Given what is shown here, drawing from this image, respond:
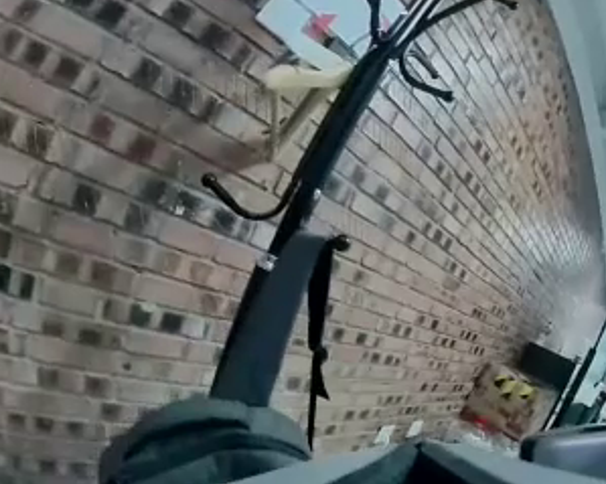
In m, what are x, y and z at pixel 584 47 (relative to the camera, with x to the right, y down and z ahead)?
(1.466, -1.269, 1.184)

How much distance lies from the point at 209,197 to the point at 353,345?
58.7cm

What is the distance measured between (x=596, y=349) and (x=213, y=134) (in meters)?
1.65

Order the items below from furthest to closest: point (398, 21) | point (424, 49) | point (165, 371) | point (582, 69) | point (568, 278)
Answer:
point (568, 278)
point (582, 69)
point (424, 49)
point (165, 371)
point (398, 21)

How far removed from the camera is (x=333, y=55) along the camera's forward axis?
38.7cm

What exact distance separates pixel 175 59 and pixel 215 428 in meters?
0.60

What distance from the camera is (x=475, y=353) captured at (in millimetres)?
1325

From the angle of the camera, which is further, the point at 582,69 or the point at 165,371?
the point at 582,69

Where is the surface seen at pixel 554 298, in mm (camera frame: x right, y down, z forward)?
(1890, 382, 1779)

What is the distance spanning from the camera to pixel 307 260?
0.38 meters

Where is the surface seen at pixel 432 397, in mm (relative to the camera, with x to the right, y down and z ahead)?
(576, 740, 1230)

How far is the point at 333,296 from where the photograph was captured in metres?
0.84

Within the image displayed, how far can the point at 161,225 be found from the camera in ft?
2.05

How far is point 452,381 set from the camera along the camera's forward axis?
128.4 cm

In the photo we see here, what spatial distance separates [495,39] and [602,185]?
2.05 metres

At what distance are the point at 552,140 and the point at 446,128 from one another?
87.0 cm

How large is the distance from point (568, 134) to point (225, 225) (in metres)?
1.81

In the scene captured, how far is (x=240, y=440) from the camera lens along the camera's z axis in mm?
308

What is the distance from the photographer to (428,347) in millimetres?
1110

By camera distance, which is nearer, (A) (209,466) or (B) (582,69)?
(A) (209,466)

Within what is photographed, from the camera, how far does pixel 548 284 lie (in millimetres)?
1637

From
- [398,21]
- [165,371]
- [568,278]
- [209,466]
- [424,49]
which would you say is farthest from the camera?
[568,278]

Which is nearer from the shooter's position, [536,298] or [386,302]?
[386,302]
